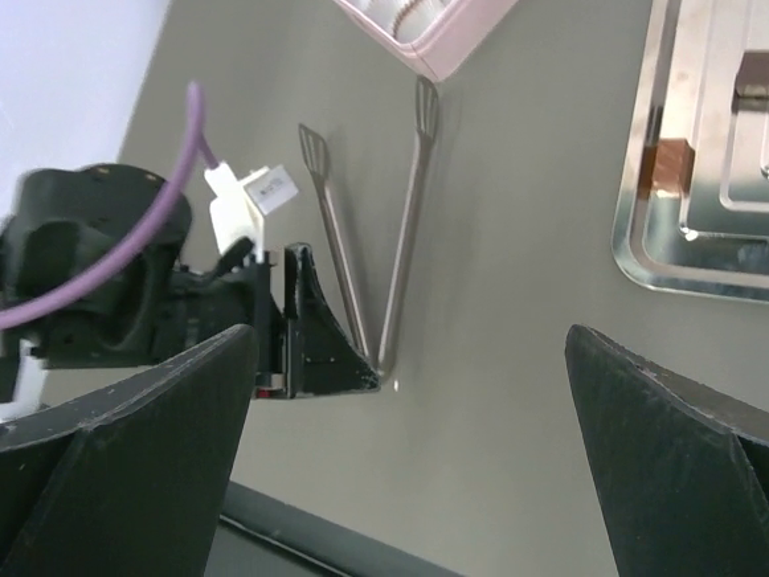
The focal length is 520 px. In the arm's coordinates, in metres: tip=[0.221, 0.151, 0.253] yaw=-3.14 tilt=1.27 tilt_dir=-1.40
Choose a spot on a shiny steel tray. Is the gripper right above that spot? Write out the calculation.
Shiny steel tray: pixel (722, 238)
Going straight down, the gripper lands at: (587, 402)
Gap right in the image ≈ 0.099 m
Gap up in the image ≈ 0.100 m
Image right, in the arm's axes = (cos(yaw), sin(yaw)) = (cos(-3.14), sin(-3.14)) = (-1.000, -0.002)
Image up, in the arm's axes = (-sin(yaw), cos(yaw)) = (0.002, -1.000)
Move = gap right × image right + gap up × image up = 0.099 × (-1.000, -0.002) + 0.100 × (0.002, -1.000) = (-0.099, -0.100) m
New position = tip + move = (0.221, 0.151) + (-0.099, -0.100) = (0.122, 0.051) m
Distance to move = √((-0.099)² + (-0.100)²) = 0.141 m
Lined up (within 0.02 m)? 0.141 ≥ 0.02, so no
